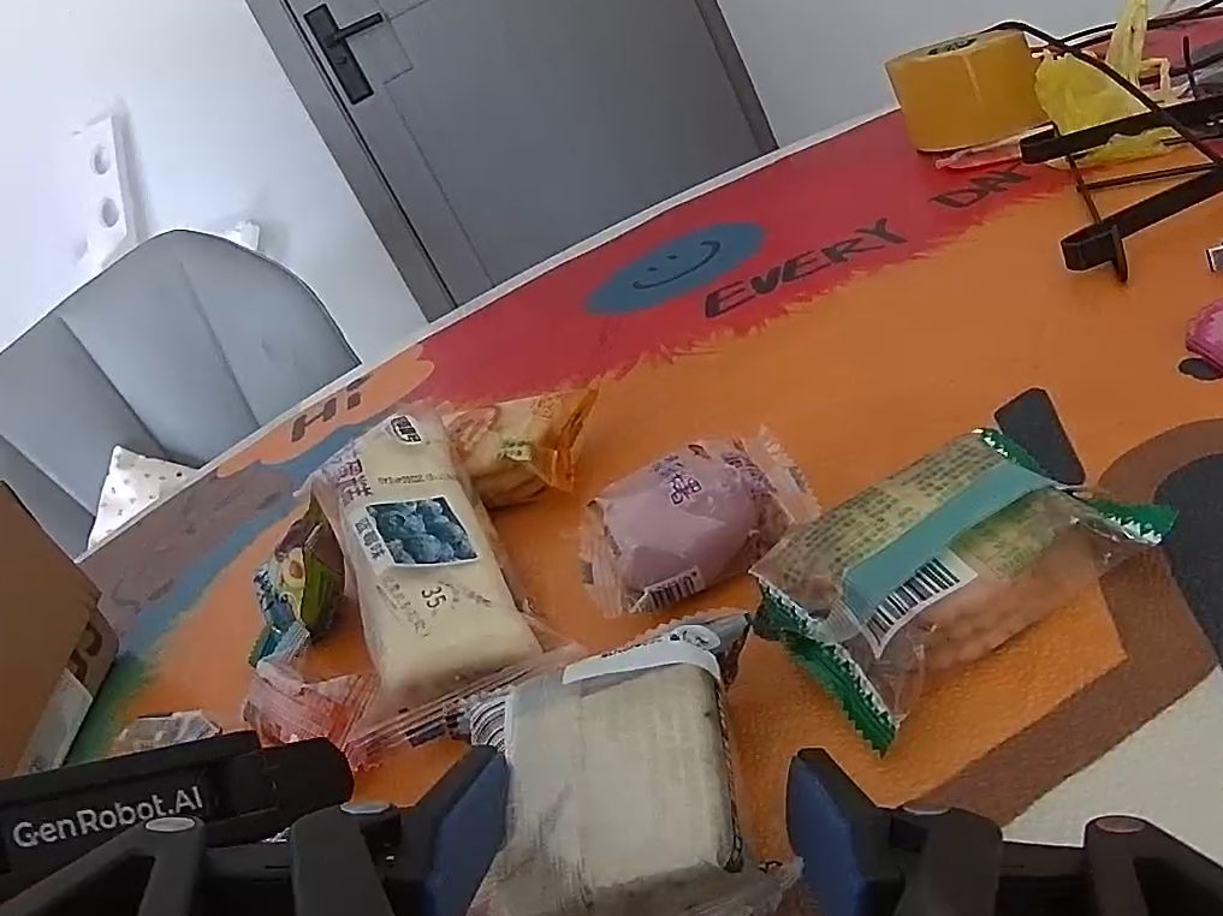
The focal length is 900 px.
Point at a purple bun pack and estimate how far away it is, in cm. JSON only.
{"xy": [677, 524], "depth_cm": 21.3}
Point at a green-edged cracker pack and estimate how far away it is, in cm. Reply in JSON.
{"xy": [948, 578], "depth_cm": 16.4}
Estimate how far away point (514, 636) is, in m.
0.22
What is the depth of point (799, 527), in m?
0.20
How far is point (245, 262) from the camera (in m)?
0.88
